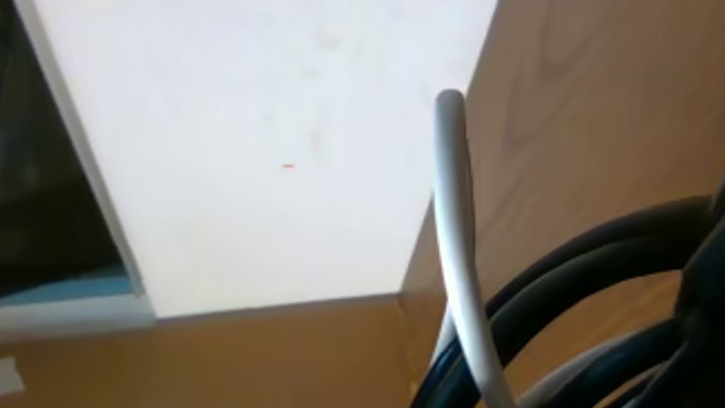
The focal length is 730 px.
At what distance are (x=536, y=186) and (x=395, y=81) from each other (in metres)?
0.184

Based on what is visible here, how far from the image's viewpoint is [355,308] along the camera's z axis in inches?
42.08

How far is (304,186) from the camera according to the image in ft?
2.591

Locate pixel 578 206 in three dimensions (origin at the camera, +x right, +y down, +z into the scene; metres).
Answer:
(0.142, 0.002, 0.471)

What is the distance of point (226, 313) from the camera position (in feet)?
3.418

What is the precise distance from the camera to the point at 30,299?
3.295ft

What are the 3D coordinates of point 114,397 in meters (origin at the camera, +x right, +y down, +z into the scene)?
(-0.331, 0.261, 0.967)

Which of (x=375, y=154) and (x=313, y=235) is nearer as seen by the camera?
(x=375, y=154)

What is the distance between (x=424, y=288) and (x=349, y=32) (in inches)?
15.87

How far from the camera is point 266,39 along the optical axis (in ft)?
1.949

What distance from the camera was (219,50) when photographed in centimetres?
59.8

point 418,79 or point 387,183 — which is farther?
point 387,183

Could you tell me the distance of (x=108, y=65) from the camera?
600 mm

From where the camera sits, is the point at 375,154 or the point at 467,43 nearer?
the point at 467,43

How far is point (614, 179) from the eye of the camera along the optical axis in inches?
16.64

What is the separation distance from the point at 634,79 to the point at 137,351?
0.810 metres

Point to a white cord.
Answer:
(456,255)

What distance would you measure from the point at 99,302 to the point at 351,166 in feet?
1.540
